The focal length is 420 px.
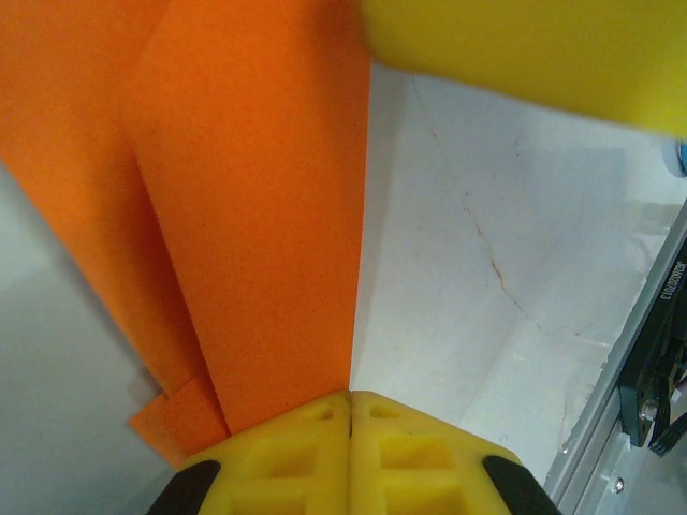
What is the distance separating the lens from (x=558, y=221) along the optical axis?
0.532 feet

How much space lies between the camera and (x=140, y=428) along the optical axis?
66 mm

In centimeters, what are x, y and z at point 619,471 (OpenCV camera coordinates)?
(18.2, 14.2, 27.6)

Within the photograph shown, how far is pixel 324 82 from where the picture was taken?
0.074 metres

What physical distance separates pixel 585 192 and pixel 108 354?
0.184 meters

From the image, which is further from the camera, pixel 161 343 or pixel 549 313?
pixel 549 313

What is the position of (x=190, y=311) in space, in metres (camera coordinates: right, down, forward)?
(-0.024, 0.008, 0.065)

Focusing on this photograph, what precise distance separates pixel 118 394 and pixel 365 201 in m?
0.059

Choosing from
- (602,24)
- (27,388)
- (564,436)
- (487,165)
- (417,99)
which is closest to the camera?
(602,24)

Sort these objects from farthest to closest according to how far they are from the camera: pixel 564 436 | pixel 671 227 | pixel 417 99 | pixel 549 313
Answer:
1. pixel 671 227
2. pixel 564 436
3. pixel 549 313
4. pixel 417 99

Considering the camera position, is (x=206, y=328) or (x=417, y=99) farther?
(x=417, y=99)

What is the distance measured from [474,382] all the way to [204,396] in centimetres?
9.5

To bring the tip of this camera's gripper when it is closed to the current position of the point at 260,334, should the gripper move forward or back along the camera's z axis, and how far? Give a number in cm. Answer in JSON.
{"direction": "back", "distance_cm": 2.0}

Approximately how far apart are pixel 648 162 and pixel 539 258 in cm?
13.7

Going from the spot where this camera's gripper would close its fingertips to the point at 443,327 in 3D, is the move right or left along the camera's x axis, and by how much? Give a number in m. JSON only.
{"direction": "right", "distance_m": 0.027}

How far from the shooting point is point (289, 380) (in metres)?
0.079

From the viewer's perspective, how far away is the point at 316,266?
8.0 cm

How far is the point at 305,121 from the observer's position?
7.3 centimetres

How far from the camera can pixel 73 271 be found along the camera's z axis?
0.189 feet

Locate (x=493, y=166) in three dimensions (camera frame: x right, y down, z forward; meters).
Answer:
(0.044, -0.027, 0.125)

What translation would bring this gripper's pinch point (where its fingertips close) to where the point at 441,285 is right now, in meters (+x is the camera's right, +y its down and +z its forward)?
(0.025, -0.027, 0.023)

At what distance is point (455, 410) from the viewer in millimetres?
131

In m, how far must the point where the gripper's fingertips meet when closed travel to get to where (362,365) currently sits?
0.011

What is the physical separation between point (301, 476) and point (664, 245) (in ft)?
1.052

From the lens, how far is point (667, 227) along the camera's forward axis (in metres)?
0.284

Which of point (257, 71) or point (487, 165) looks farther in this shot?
point (487, 165)
